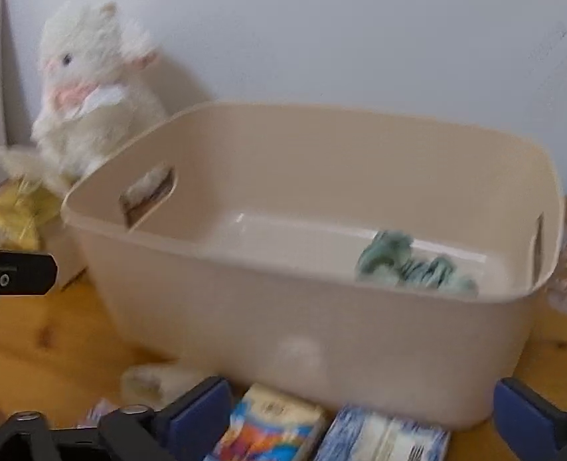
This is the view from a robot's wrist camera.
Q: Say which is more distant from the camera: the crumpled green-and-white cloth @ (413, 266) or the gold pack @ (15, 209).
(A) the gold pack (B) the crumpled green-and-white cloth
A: A
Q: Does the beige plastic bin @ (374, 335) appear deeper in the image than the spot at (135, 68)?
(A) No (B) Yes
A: A
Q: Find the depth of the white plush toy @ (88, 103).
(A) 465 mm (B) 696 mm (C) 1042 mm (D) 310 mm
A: A
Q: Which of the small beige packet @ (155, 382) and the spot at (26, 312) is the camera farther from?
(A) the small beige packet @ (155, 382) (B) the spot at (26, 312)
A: B
